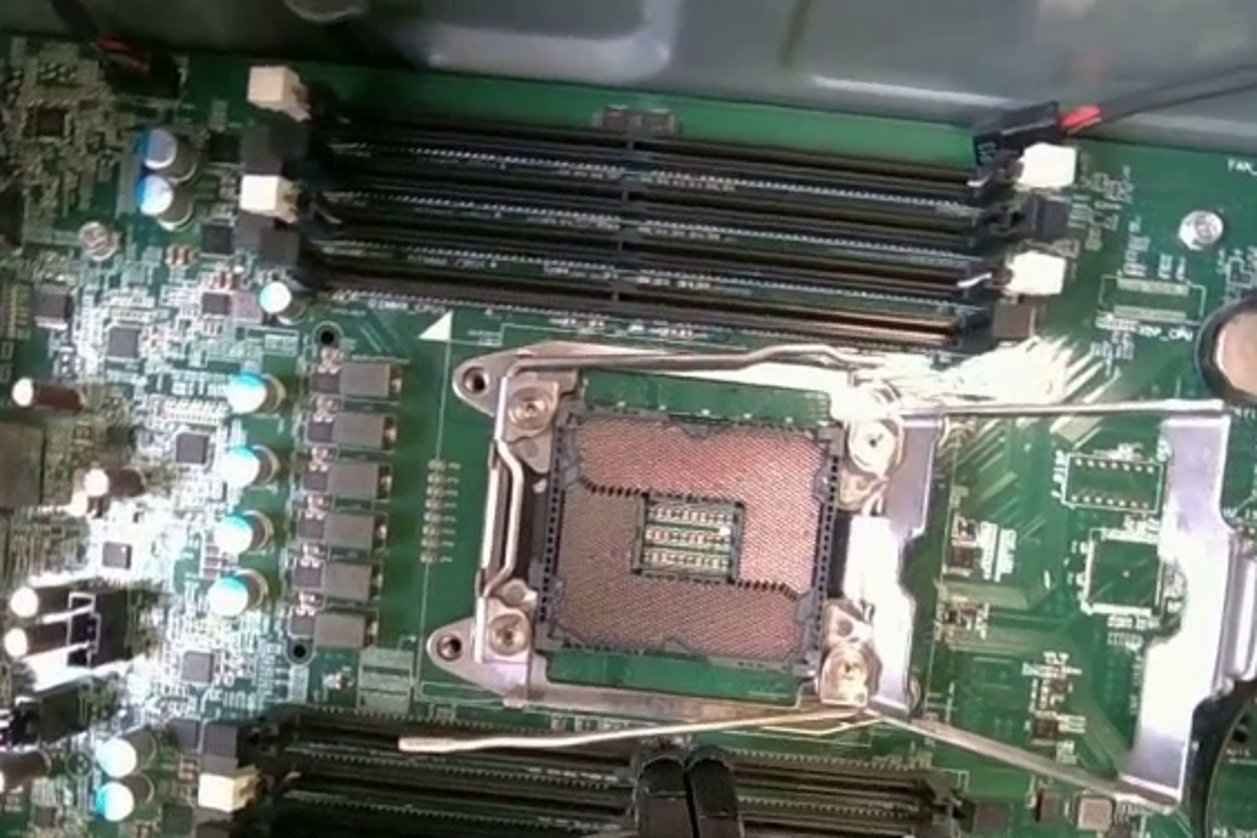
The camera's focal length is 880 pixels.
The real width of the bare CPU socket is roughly 5.8 centimetres.
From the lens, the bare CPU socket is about 18.3 centimetres away.
